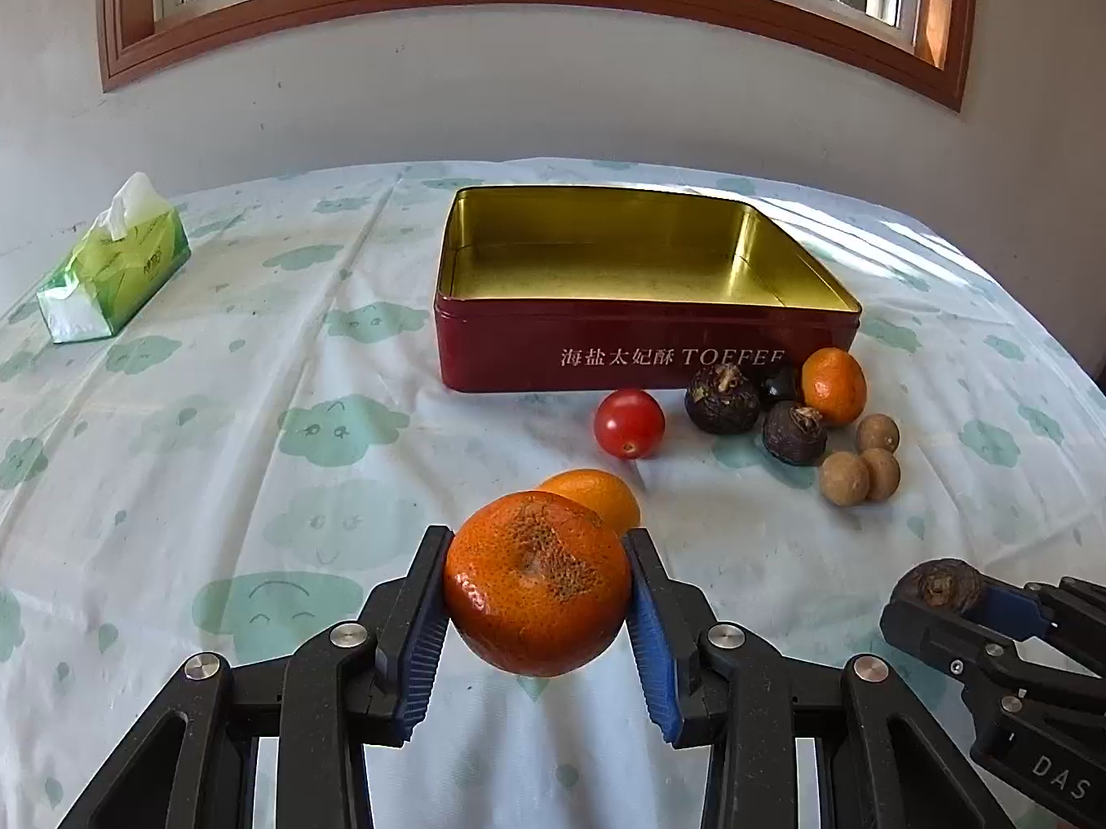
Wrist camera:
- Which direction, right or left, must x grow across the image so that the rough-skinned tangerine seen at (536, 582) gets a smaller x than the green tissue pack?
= left
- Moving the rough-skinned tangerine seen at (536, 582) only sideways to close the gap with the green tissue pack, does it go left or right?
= left
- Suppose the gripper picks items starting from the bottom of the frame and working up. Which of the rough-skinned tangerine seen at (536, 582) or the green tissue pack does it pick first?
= the rough-skinned tangerine
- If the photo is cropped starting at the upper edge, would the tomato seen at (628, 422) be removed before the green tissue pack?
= no
